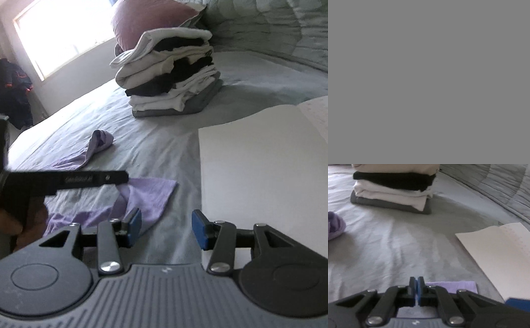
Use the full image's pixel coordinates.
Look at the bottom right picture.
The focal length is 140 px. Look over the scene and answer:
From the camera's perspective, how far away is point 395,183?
0.842 feet

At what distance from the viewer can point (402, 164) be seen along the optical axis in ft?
0.773

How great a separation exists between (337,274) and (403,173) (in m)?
0.216

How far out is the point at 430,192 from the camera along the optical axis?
0.288m

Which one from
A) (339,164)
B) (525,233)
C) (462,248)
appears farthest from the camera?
(339,164)

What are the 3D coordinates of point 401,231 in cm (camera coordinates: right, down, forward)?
(-5.0, -2.5, 24.3)

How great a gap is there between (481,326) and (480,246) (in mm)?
215

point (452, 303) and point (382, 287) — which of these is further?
point (382, 287)

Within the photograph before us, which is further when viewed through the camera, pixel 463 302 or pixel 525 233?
pixel 525 233

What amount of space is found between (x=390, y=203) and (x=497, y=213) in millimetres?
335

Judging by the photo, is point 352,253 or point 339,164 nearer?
point 352,253

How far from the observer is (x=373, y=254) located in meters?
0.190

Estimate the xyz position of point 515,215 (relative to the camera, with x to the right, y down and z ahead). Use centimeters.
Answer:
(31.1, -10.6, 42.1)

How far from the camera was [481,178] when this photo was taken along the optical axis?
49.3 cm

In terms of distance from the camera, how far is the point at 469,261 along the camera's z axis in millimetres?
224

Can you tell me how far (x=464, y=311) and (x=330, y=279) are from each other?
0.513 feet

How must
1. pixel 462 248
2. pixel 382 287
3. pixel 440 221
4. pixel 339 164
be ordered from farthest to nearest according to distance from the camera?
pixel 339 164 > pixel 440 221 > pixel 462 248 > pixel 382 287

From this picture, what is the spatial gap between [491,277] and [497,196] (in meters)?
0.375

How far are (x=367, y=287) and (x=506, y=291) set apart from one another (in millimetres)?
204

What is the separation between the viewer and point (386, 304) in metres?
0.075

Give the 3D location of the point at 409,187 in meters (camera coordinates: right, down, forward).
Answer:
(-0.038, -0.117, 0.256)

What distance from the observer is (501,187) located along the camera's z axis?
45.0cm

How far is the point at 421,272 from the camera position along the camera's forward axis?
0.616ft
